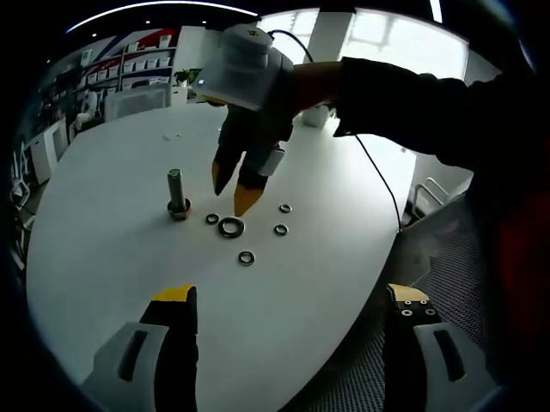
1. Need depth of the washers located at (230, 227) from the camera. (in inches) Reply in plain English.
The washers located at (230, 227) lies at roughly 9.2 in from the camera.
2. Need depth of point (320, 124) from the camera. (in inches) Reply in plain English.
Point (320, 124) lies at roughly 34.1 in from the camera.
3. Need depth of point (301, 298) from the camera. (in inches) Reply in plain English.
Point (301, 298) lies at roughly 7.2 in from the camera.
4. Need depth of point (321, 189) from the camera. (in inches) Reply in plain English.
Point (321, 189) lies at roughly 14.9 in from the camera.
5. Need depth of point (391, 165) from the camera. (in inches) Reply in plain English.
Point (391, 165) lies at roughly 29.4 in from the camera.
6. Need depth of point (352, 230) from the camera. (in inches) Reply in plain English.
Point (352, 230) lies at roughly 11.7 in from the camera.
